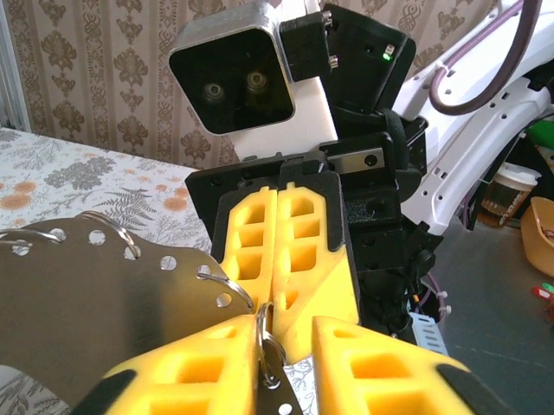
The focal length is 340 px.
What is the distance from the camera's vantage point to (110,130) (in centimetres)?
74.7

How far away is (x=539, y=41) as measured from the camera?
0.977 ft

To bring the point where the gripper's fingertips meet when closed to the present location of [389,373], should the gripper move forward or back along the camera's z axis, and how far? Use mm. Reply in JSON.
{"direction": "back", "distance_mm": 22}

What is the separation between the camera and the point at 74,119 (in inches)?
29.04

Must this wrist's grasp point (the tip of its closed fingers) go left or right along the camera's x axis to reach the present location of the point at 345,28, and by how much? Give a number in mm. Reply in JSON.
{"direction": "right", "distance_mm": 35}

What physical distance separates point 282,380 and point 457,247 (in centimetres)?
68.1

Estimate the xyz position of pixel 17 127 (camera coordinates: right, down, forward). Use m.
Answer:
(-0.580, -0.178, 0.738)

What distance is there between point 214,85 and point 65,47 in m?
0.705

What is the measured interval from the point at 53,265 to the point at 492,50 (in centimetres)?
35.3

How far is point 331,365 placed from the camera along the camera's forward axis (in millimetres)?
68

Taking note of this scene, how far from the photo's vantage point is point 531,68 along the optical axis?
1.073 feet

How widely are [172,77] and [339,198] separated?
0.645m

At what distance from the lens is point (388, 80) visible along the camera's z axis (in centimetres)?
20.5

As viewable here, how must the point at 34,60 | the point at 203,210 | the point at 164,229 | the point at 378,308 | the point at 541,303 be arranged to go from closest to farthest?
1. the point at 203,210
2. the point at 378,308
3. the point at 164,229
4. the point at 541,303
5. the point at 34,60

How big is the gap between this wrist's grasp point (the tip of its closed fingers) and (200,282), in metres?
0.028

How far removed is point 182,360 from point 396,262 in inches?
5.05

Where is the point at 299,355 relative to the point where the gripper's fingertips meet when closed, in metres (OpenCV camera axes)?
(0.004, 0.011, 0.009)

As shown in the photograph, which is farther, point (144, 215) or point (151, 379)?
point (144, 215)

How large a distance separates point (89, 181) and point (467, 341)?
666mm

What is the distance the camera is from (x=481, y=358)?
1.513 feet

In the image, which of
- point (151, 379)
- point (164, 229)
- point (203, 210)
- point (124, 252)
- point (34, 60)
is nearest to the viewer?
point (151, 379)

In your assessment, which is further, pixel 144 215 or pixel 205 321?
pixel 144 215

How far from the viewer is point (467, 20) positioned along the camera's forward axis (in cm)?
58.0

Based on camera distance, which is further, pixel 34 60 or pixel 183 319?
pixel 34 60

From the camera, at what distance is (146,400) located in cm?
5.9

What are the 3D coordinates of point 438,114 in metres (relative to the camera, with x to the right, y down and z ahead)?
(0.134, -0.079, 0.284)

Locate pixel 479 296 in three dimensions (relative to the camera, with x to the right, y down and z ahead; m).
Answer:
(0.337, 0.149, 0.565)
